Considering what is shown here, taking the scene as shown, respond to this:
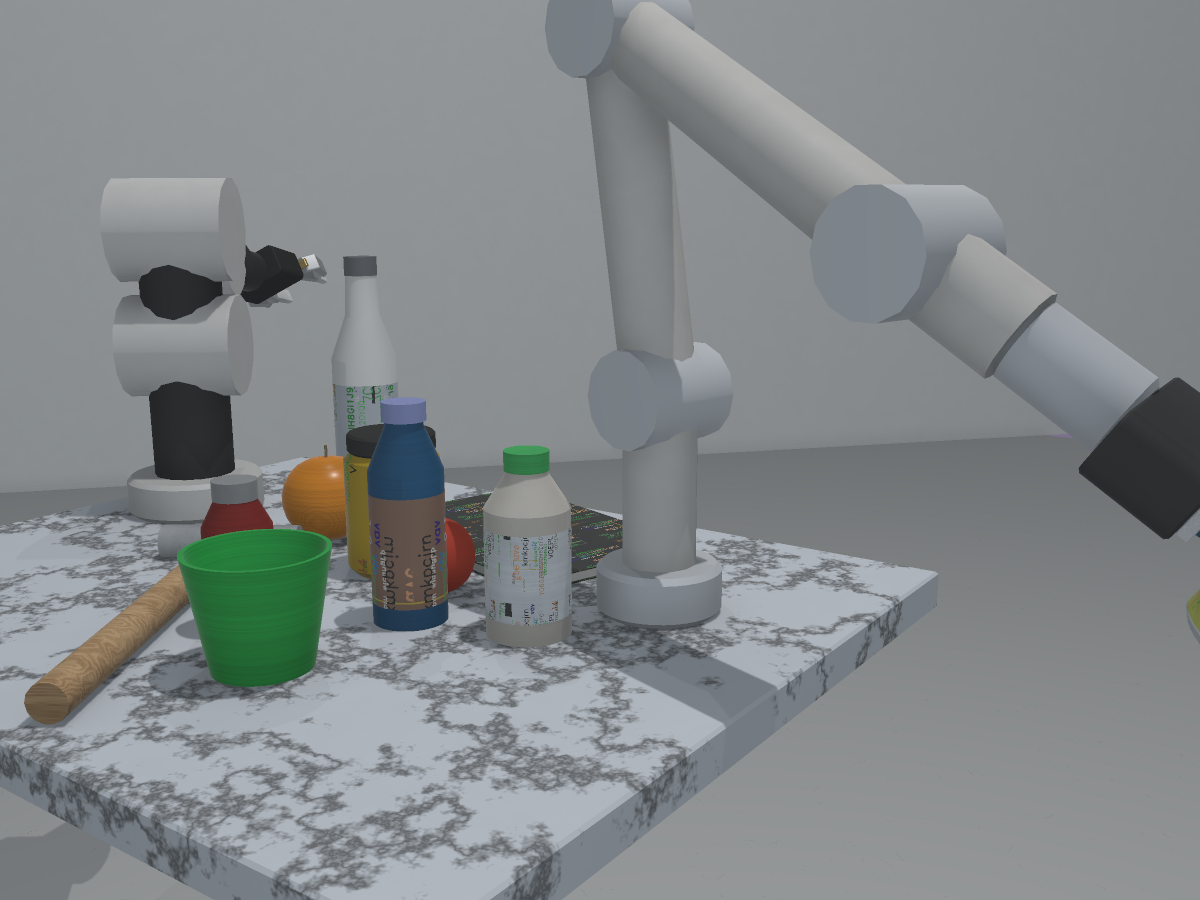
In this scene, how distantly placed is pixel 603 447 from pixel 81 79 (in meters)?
2.213

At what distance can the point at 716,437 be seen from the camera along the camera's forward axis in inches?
185.36

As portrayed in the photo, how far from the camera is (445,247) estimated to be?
4.306m

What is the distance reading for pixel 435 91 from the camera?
4.188 m

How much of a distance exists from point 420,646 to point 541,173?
3741 mm

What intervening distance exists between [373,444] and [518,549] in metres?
0.182

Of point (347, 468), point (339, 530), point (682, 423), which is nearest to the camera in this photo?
point (682, 423)

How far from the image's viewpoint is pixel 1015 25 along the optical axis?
465.4 centimetres

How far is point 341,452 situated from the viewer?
1107 millimetres

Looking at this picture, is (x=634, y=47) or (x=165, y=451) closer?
(x=634, y=47)

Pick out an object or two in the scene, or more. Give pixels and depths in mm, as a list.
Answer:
- cup (258, 605): 689 mm
- hammer (116, 636): 726 mm

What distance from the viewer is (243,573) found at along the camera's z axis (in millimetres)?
679

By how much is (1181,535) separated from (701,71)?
37.3 centimetres

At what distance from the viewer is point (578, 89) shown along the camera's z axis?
4.304m

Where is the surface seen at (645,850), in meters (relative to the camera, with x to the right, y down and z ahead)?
(0.071, 0.628, 1.865)

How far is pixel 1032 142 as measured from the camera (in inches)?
187.91

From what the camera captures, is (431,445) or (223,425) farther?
(223,425)

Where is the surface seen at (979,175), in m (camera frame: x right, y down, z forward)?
(1.515, -1.096, 4.747)
